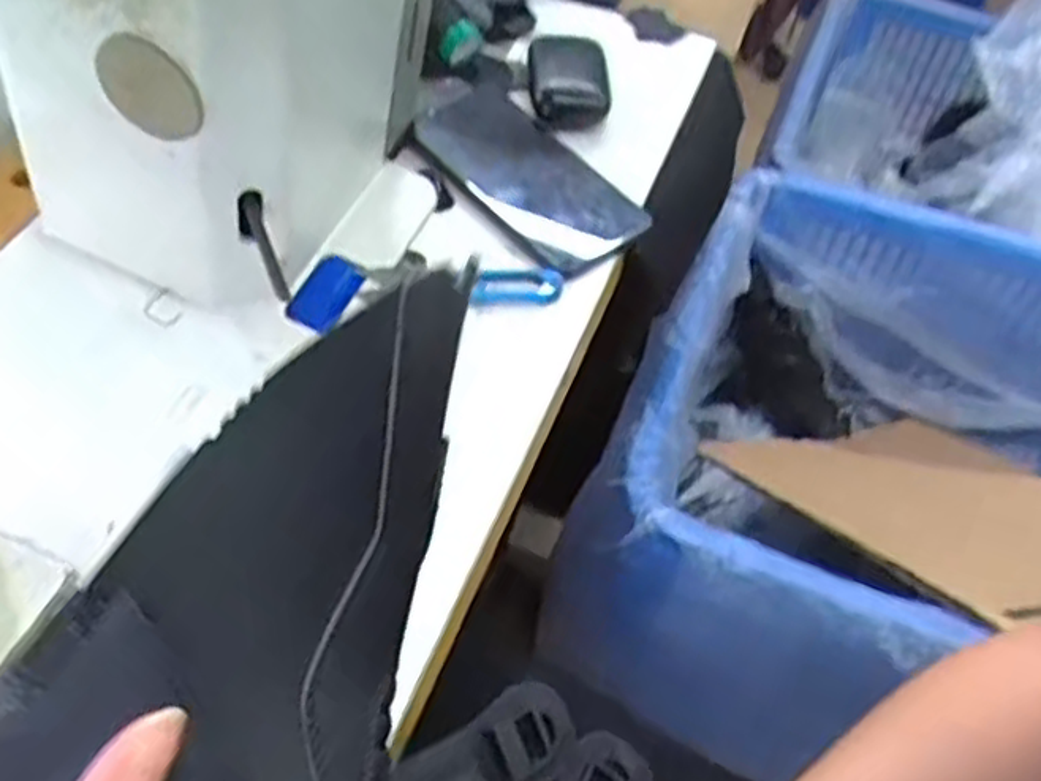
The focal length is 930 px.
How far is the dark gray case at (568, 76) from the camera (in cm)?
63.8
